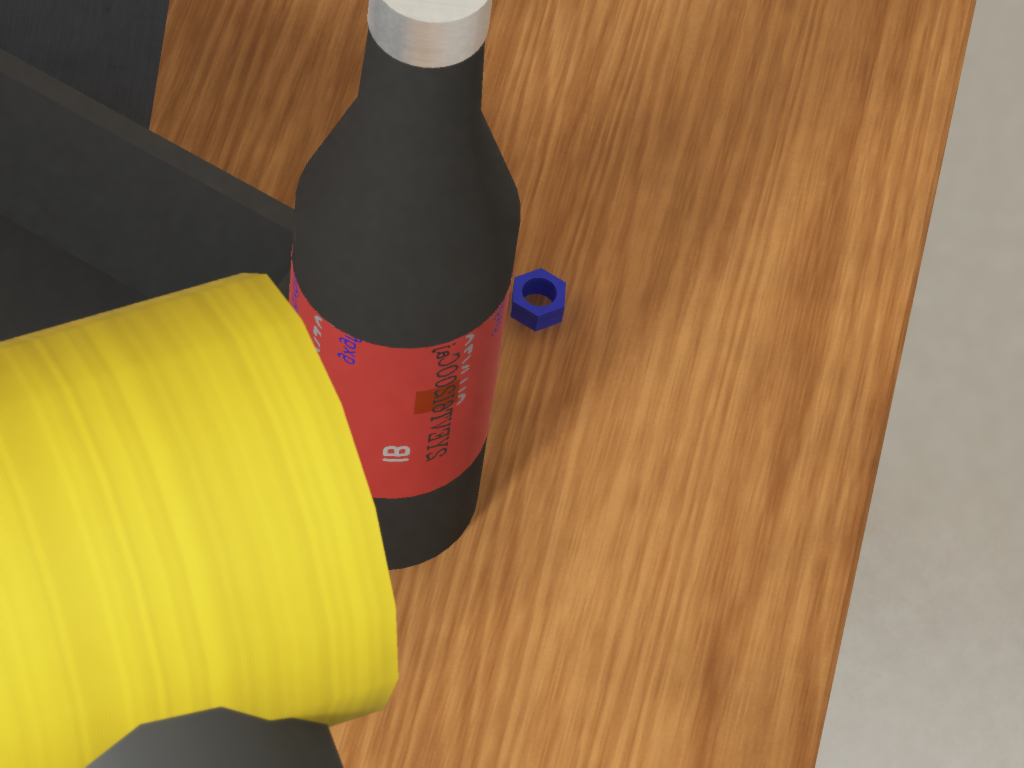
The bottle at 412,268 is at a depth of 87 cm.
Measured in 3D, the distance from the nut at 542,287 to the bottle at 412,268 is 18 cm.
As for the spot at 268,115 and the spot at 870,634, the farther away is the spot at 870,634.
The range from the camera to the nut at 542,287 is 105 cm.
